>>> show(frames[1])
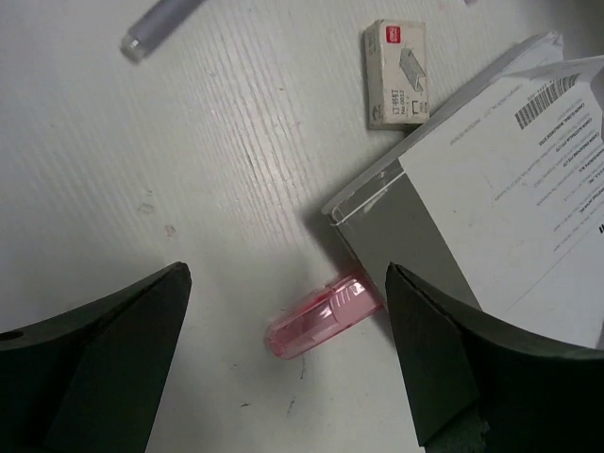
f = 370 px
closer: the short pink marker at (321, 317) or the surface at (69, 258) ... The surface at (69, 258)
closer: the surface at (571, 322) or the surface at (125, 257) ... The surface at (125, 257)
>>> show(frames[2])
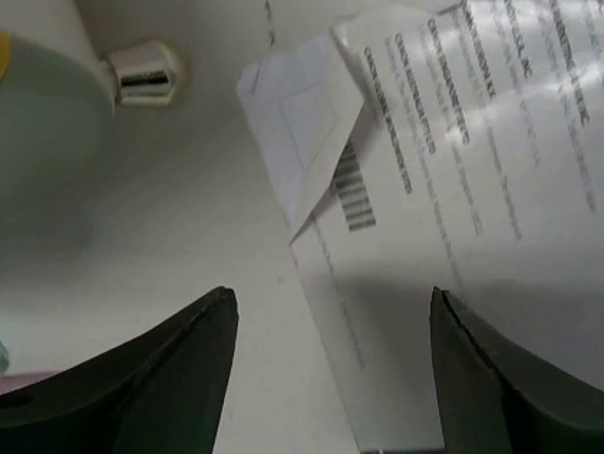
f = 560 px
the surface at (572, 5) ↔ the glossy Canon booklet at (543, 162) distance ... 0.040 metres
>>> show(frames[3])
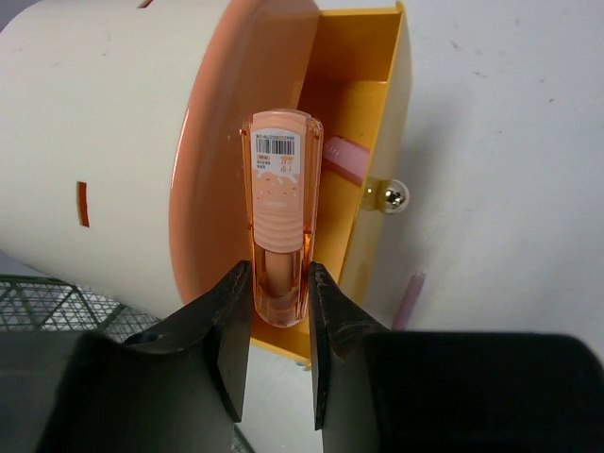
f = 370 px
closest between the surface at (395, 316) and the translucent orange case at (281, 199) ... The translucent orange case at (281, 199)
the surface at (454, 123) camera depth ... 0.367 metres
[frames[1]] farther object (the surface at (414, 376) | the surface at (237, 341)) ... The surface at (237, 341)
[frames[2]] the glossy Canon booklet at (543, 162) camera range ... 0.150 metres
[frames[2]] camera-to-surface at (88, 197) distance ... 0.262 metres
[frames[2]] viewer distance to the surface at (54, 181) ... 0.222 metres
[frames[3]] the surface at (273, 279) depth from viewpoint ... 0.142 metres
